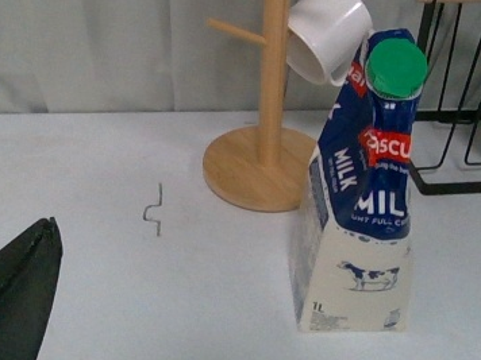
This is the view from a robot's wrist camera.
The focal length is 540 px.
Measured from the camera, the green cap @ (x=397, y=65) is 27 centimetres away.
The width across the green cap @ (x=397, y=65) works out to 3 centimetres.
